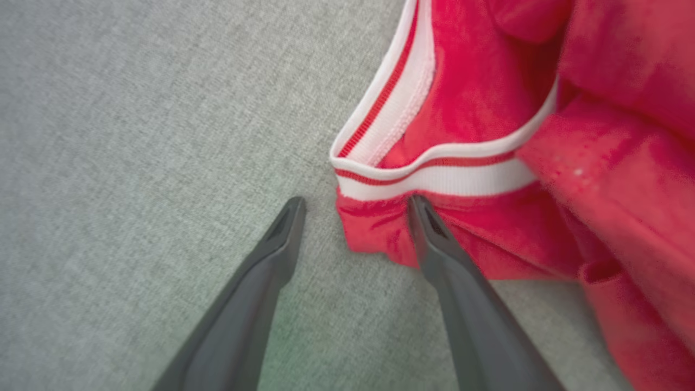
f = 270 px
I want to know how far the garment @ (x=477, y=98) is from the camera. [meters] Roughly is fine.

About 0.09 m.

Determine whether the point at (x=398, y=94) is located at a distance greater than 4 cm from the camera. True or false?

True.

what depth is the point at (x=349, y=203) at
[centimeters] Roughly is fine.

About 9 cm.

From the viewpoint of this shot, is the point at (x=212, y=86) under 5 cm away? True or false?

False.

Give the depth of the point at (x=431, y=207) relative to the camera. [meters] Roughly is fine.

About 0.09 m.

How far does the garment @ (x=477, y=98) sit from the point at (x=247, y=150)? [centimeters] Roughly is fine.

About 8 cm.

